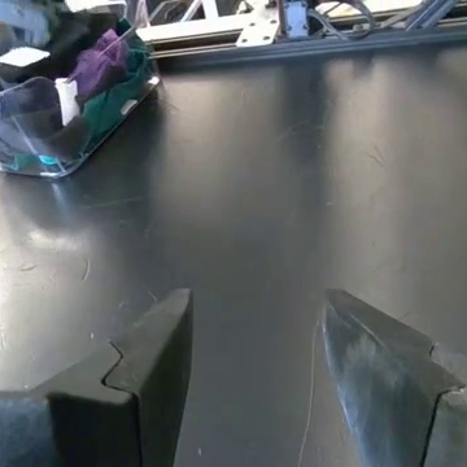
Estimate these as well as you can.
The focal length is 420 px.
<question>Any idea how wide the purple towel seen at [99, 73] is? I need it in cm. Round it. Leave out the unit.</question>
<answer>4</answer>
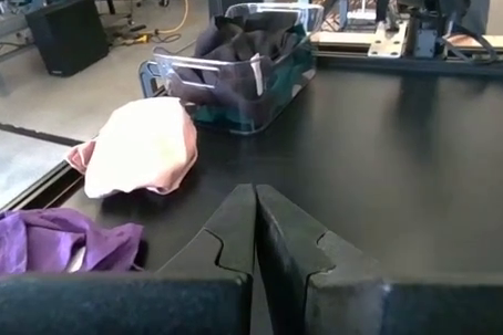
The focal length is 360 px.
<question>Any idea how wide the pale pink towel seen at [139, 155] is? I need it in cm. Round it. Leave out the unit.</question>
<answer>14</answer>
